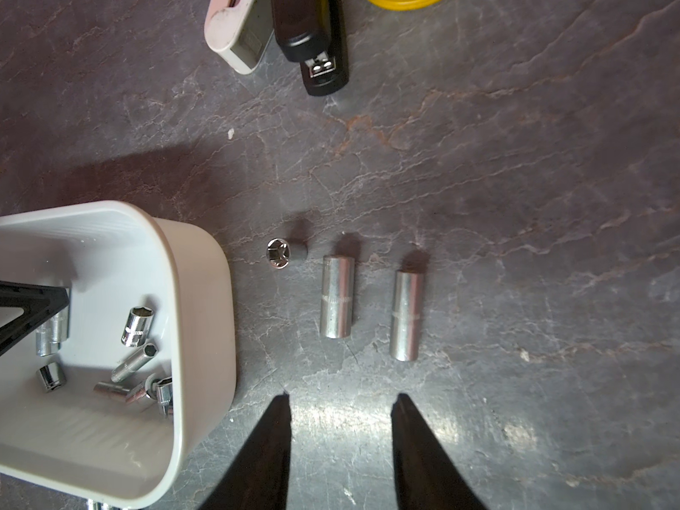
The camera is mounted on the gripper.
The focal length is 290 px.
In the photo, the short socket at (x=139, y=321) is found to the left of the gripper.
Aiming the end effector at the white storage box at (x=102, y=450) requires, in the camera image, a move down.
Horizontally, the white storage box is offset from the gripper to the left.
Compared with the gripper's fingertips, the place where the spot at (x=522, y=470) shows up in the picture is lower.
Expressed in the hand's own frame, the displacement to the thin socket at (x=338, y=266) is 0.1 centimetres left, 0.3 centimetres up and 8.7 centimetres forward.
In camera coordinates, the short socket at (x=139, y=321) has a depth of 22.9 centimetres.
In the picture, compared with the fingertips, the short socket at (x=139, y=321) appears higher.
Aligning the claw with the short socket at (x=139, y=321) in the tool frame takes 15.9 centimetres left and 6.1 centimetres down.
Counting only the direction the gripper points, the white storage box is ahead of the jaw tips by 6.0 centimetres.
